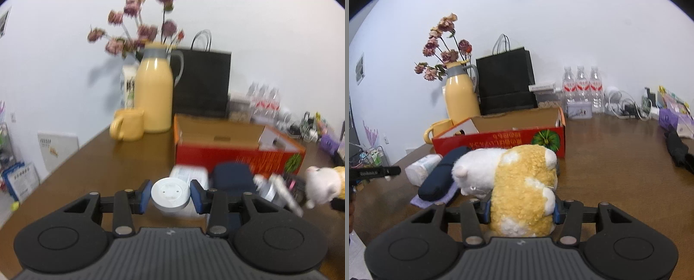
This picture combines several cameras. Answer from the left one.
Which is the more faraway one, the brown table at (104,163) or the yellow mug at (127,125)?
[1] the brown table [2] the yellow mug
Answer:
2
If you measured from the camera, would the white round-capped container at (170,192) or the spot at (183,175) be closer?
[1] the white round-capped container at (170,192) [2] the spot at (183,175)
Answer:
1
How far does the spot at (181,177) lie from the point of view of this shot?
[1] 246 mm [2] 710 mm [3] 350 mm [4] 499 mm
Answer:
1
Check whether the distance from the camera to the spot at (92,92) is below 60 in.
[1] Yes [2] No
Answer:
1
